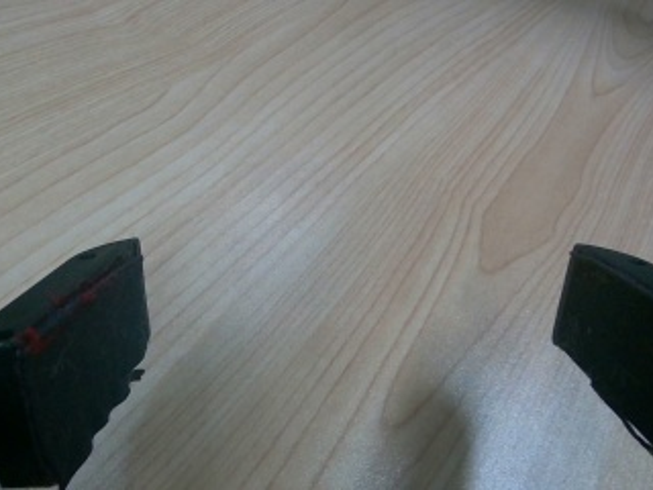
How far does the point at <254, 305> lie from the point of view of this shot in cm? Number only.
11.9
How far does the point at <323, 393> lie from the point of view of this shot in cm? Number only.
10.8
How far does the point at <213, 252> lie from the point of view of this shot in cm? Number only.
12.7
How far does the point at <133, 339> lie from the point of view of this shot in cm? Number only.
7.9
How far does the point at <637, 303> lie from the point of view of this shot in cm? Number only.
7.3
